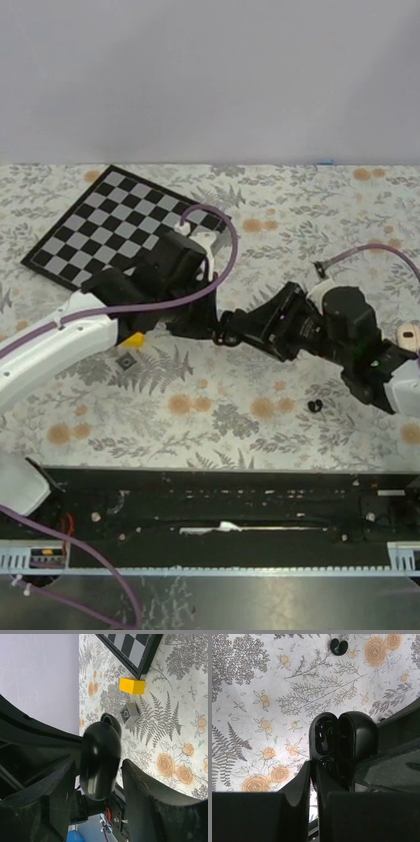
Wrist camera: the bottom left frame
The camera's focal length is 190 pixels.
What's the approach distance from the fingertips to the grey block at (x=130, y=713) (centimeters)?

Around 18.6 cm forward.

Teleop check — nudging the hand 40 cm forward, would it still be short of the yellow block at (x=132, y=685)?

no

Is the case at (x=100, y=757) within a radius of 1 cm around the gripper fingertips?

no

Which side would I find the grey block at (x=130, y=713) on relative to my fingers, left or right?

For the grey block at (x=130, y=713), it's right.

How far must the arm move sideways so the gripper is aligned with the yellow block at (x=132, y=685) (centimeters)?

Roughly 5.9 cm right.

